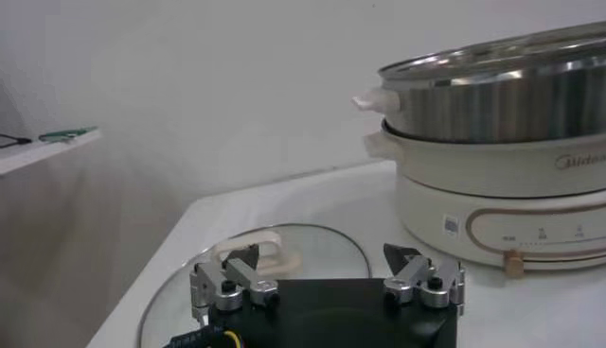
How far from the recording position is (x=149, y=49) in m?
0.625

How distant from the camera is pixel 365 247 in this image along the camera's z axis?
1.402 ft

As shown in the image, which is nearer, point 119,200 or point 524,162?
point 524,162

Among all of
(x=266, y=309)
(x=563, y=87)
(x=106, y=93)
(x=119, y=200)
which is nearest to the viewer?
(x=266, y=309)

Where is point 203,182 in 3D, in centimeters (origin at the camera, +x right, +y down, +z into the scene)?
(-24.1, 1.2, 72.7)

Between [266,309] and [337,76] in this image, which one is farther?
[337,76]

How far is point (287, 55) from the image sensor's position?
63.6 centimetres

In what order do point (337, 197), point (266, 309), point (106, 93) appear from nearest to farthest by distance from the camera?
point (266, 309) → point (337, 197) → point (106, 93)

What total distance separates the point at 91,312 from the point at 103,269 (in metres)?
0.155

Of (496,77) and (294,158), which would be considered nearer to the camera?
(496,77)

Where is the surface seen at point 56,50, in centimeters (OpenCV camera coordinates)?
(-50.3, -25.5, 62.0)

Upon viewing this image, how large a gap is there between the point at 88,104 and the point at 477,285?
775 millimetres

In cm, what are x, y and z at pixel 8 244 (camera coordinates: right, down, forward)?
(-73.5, 16.6, 76.1)

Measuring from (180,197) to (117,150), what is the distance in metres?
0.170

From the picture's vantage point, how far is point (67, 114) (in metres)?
0.664

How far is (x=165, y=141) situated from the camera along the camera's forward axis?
0.691 meters

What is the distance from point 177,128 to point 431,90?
557 mm

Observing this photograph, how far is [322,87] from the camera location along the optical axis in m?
0.660

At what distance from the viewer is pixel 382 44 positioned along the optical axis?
0.633 meters

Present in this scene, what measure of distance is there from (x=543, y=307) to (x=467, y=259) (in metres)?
0.077

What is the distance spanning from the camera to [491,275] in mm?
332

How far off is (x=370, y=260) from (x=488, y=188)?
16.6 centimetres

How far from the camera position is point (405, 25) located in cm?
62.0
